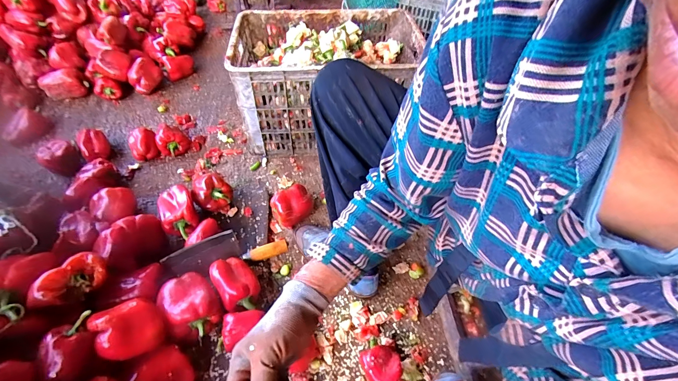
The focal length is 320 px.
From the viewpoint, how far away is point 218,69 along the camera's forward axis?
1334mm

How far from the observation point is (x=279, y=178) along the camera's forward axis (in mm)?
933

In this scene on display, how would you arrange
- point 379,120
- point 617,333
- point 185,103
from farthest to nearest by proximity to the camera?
point 185,103 → point 379,120 → point 617,333

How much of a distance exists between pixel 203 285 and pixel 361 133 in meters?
0.422

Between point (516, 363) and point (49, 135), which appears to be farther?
point (49, 135)

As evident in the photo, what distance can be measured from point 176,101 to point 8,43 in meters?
0.624

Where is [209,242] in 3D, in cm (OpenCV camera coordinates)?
(-28.2, 11.4, 69.7)

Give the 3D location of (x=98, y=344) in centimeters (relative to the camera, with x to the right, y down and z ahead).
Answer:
(-37.7, 24.1, 50.2)

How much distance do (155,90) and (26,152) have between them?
1.457 feet

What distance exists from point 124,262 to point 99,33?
1.059 meters

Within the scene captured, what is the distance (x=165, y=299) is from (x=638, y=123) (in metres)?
0.684

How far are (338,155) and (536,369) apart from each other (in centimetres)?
39.3

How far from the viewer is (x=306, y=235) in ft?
2.498

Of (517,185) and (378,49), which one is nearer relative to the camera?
(517,185)

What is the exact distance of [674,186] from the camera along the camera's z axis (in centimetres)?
16.3

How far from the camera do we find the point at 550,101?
16.3cm

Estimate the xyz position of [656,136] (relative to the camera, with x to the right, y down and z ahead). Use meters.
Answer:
(0.153, -0.026, 0.154)

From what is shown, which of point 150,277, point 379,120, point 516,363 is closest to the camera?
point 516,363

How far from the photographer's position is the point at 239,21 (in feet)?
3.036

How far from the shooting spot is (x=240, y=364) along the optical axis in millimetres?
340

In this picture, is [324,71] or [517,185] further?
[324,71]

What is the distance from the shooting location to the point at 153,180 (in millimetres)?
912

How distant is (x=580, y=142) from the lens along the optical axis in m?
0.159
